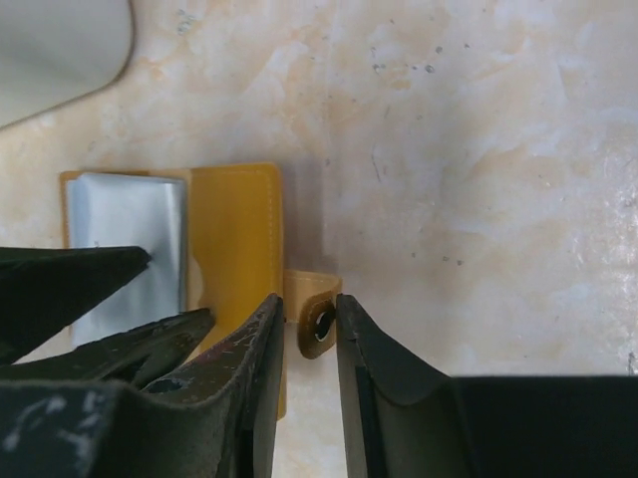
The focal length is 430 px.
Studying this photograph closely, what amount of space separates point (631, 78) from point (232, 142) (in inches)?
6.23

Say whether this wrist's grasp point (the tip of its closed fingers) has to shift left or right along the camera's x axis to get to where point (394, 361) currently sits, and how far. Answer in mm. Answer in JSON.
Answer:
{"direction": "right", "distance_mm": 18}

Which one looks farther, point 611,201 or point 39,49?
point 39,49

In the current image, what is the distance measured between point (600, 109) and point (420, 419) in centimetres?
14.6

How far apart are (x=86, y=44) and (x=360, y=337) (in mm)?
190

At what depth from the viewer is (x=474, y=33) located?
6.24 inches

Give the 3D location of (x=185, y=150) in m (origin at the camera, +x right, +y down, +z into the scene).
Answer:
(-0.066, -0.044, 0.216)

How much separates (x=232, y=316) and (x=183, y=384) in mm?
121

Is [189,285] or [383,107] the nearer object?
[383,107]

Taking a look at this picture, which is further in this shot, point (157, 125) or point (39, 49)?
point (157, 125)

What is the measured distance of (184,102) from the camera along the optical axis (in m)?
0.21

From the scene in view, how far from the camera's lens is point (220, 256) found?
196mm

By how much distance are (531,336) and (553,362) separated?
1.2 cm

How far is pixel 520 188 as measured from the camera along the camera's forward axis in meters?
0.16

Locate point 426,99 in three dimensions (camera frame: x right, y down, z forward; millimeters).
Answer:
(42, -55, 168)

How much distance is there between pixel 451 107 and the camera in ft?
0.54

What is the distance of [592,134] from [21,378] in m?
0.20

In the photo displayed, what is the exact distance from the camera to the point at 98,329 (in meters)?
0.25

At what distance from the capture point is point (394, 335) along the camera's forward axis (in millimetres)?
181

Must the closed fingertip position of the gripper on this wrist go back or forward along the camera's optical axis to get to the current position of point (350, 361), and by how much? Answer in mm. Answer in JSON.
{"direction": "back", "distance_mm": 55}

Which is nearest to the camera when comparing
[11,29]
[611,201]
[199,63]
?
[611,201]

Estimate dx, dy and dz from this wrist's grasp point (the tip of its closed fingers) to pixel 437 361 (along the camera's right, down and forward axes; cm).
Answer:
(5.1, 2.9, 2.6)

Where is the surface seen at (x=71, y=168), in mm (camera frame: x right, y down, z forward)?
(-144, -41, 250)

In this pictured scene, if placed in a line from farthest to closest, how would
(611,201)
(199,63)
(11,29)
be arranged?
(199,63)
(11,29)
(611,201)

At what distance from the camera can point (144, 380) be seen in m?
0.17

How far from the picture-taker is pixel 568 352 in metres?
0.15

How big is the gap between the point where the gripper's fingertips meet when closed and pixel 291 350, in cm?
6.3
